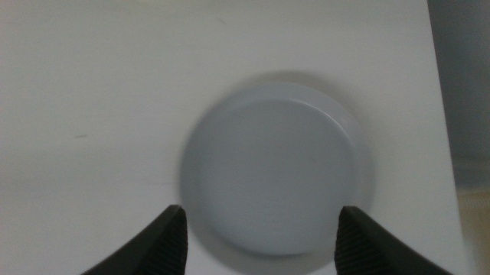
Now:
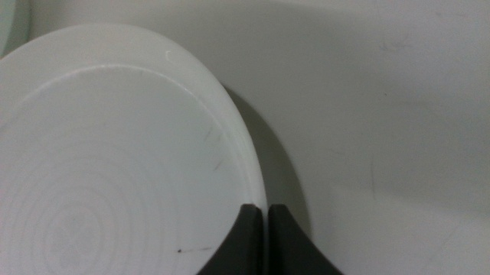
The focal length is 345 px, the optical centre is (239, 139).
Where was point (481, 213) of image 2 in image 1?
[142, 54]
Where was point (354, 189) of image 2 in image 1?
[94, 60]
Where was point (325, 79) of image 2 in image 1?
[72, 20]
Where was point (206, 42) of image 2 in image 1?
[11, 17]
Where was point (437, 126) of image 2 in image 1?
[121, 27]
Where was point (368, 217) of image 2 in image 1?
[102, 69]
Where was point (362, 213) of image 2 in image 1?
[99, 68]
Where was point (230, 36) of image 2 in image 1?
[23, 11]
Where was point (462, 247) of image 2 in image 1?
[137, 68]
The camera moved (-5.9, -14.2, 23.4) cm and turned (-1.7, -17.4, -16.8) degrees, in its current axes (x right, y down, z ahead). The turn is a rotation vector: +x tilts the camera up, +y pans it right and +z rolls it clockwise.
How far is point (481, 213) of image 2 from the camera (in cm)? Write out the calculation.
In image 1: (142, 54)
Lens distortion: small
Without the rotation = (142, 54) rotated by (1.7, 17.4, 16.8) degrees = (277, 37)
Parallax in x = 277 − 481 = -204 px
Pixels from centre = 277 − 239 = 38 px
Depth = (focal length × move right − pixels from centre × move ahead) / parallax = (345 × (-5.9) − 38 × 23.4) / (-204) = (-2035.5 − 889.2) / (-204) = -2924.7 / (-204) = 14.3 cm
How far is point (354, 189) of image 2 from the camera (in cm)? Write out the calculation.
In image 1: (94, 60)
Lens distortion: small
Without the rotation = (94, 60) rotated by (1.7, 17.4, 16.8) degrees = (232, 33)
Parallax in y = 33 − 189 = -156 px
Pixels from centre = 33 − 139 = -106 px
Depth = (focal length × move down − pixels from centre × move ahead) / parallax = (345 × (-14.2) − (-106) × 23.4) / (-156) = (-4899 − (-2480.4)) / (-156) = -2418.6 / (-156) = 15.5 cm
